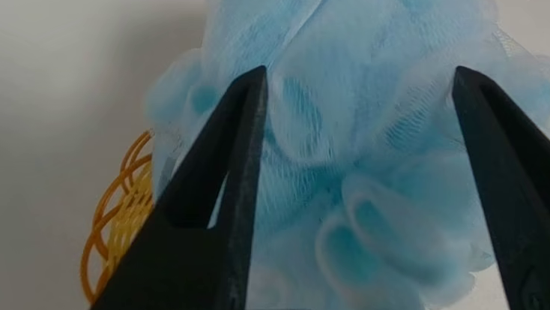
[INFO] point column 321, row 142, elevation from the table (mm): 117
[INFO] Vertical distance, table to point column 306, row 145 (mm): 117
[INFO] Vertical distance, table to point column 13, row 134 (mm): 0
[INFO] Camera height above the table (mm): 267
